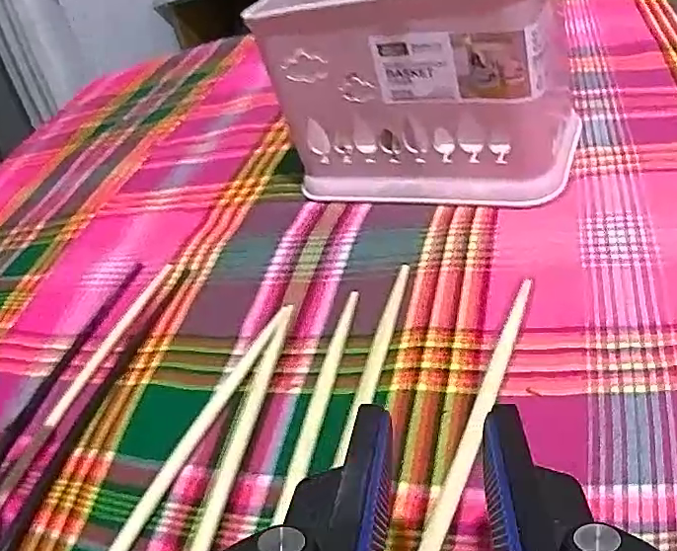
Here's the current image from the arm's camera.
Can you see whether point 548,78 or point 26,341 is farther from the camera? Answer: Point 26,341
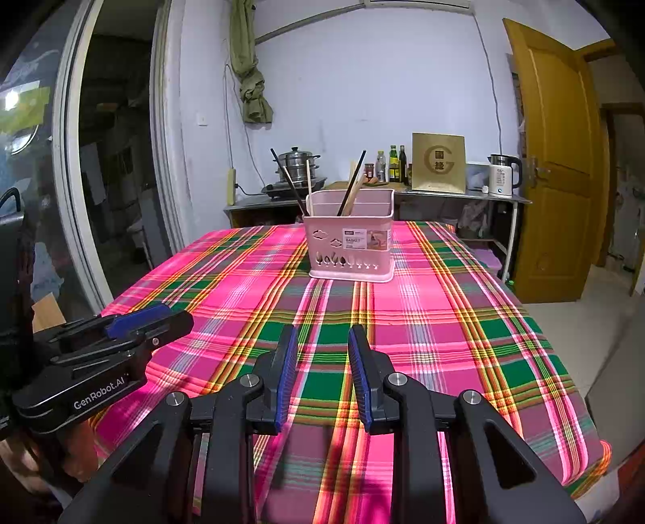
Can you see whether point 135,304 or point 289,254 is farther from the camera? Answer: Point 289,254
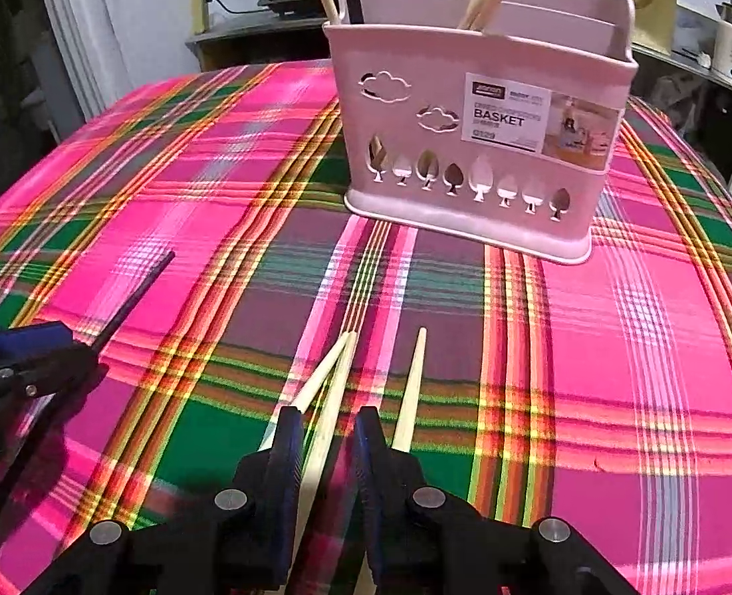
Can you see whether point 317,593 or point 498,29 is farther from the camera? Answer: Point 498,29
